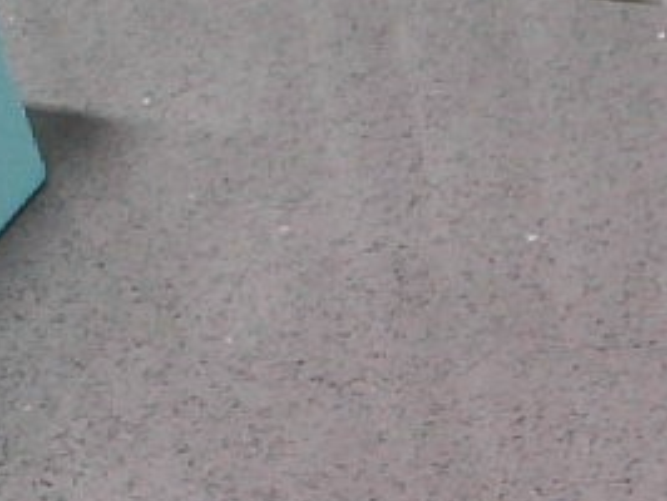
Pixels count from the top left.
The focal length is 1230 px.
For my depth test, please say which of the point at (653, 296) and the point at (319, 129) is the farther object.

point at (319, 129)

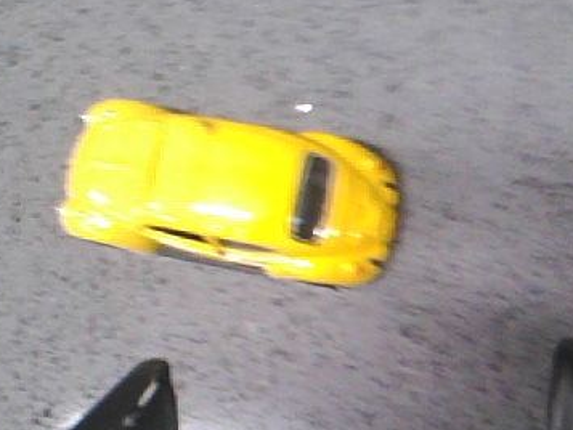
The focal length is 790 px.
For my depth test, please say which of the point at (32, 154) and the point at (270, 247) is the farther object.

point at (32, 154)

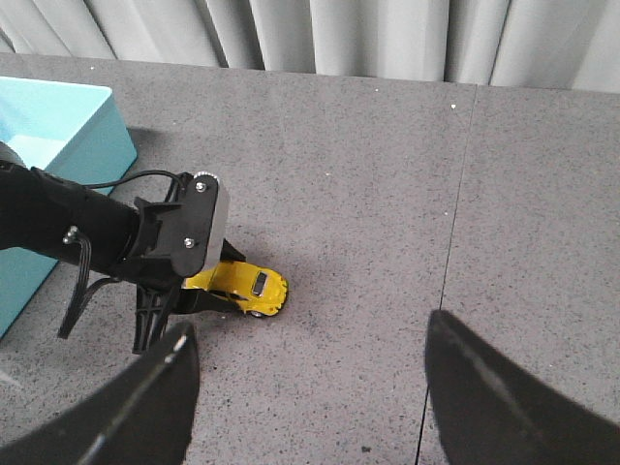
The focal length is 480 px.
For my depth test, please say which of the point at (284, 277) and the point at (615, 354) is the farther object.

point at (284, 277)

